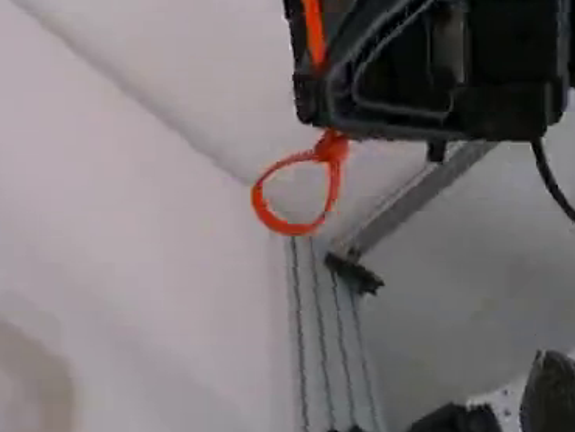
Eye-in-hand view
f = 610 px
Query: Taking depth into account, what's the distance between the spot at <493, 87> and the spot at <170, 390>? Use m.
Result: 0.461m
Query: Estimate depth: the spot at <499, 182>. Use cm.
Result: 101.8cm
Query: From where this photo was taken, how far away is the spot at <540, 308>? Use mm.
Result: 1154mm
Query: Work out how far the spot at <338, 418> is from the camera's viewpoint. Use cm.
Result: 71.2cm
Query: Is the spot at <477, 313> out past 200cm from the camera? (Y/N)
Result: N
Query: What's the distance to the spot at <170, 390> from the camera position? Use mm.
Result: 583mm
